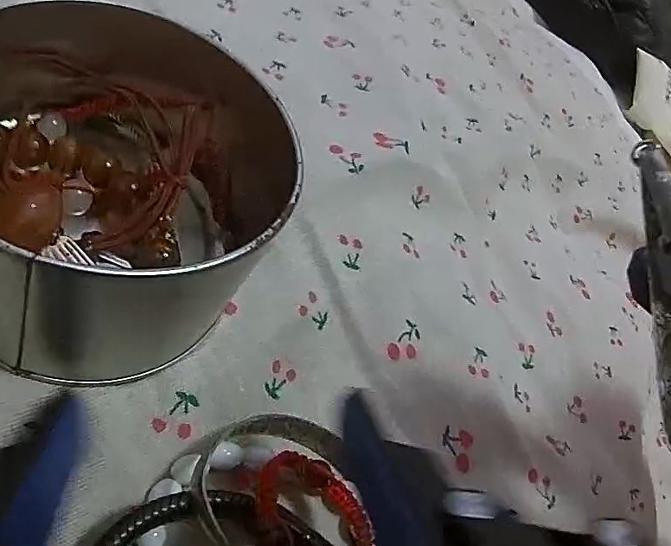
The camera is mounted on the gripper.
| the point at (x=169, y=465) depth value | 122 mm |
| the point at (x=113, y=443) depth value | 115 mm |
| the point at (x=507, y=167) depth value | 307 mm |
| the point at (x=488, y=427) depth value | 189 mm |
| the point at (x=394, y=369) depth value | 180 mm |
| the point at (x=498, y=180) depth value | 298 mm |
